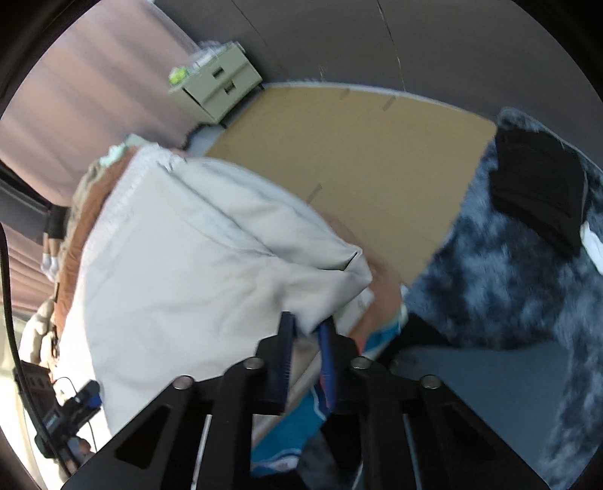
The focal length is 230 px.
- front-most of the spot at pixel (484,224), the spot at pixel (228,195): the spot at pixel (228,195)
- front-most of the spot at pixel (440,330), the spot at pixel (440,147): the spot at pixel (440,330)
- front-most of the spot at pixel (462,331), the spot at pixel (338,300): the spot at pixel (338,300)
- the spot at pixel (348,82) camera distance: 86.8 centimeters
